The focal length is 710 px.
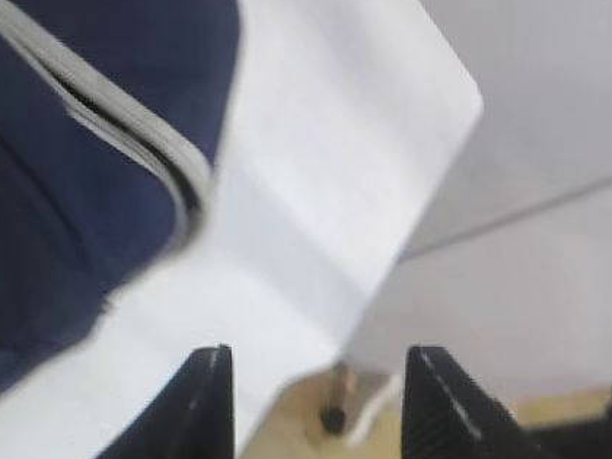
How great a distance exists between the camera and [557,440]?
545 mm

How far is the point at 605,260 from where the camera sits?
0.955m

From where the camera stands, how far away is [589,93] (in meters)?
0.806

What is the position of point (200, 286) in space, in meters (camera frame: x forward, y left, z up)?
(0.414, 0.061, -0.033)

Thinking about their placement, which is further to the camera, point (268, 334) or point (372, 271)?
point (372, 271)

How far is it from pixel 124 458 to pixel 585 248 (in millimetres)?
956

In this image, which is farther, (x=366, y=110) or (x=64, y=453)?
(x=366, y=110)

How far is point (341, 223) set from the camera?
518 mm

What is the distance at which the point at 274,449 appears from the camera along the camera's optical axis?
1359 millimetres

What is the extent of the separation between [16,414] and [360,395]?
1.177 meters

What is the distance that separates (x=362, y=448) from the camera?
59.35 inches

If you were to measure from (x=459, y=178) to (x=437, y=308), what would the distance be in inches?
11.39

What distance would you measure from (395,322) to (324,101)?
779 mm

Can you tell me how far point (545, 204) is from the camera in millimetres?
937

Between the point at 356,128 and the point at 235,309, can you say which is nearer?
the point at 235,309

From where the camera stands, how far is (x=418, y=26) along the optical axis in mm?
693

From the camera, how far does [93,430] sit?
0.345 m

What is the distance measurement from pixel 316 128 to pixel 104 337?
238 mm

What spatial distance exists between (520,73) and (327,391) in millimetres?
867

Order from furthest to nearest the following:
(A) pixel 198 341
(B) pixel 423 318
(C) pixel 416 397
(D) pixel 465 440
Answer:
(B) pixel 423 318, (A) pixel 198 341, (C) pixel 416 397, (D) pixel 465 440

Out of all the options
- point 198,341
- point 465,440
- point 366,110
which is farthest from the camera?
point 366,110

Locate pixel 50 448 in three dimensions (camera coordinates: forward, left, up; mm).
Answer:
(329, 115, -99)

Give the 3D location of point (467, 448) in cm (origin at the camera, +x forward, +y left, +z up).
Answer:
(8.6, -1.9, -2.6)
